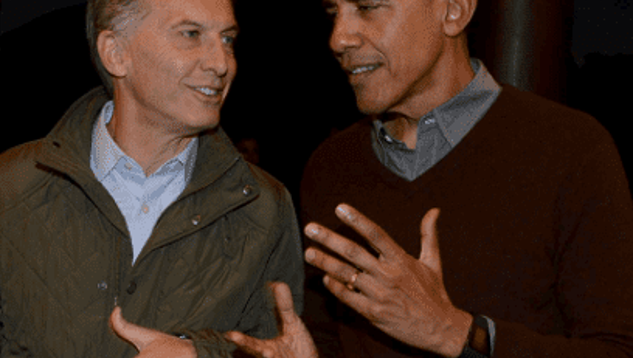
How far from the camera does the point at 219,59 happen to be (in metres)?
1.74

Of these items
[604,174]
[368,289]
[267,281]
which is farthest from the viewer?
[267,281]

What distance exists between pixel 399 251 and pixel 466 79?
2.36 feet

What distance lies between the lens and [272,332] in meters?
1.75

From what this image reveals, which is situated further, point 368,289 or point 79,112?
point 79,112

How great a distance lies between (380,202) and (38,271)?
827 mm

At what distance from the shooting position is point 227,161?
1740mm

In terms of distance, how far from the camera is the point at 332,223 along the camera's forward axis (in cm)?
181

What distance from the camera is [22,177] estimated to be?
1.66 meters

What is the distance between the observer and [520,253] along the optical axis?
1.51 metres

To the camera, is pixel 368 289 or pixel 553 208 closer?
pixel 368 289

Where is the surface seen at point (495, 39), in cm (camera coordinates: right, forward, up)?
(88, 337, 68)

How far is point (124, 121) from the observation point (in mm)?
1822

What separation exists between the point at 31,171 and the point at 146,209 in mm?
292

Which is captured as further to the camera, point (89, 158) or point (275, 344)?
point (89, 158)

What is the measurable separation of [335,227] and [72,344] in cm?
70

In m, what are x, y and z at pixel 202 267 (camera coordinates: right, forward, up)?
(-0.27, 1.64, -0.21)

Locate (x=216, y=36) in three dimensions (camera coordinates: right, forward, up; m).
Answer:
(-0.26, 1.77, 0.37)

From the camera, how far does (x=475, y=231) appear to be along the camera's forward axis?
1545 millimetres

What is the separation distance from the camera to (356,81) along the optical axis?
1.77 metres

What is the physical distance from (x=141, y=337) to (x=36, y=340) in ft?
0.98

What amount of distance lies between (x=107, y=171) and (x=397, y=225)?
75cm

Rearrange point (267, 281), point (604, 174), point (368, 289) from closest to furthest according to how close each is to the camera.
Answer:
point (368, 289), point (604, 174), point (267, 281)
